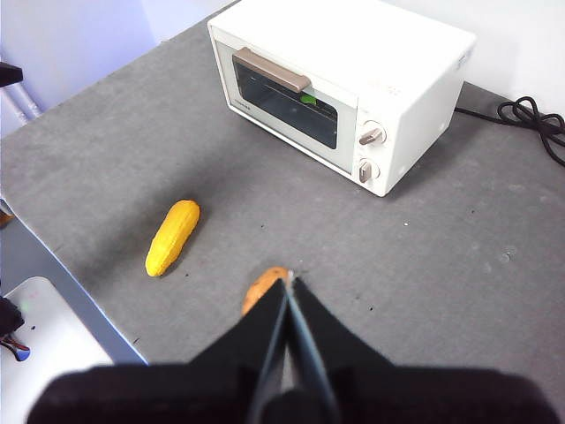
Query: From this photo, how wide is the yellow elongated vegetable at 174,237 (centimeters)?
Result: roughly 4.5 centimeters
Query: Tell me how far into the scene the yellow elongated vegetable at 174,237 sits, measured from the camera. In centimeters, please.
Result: roughly 60.5 centimeters
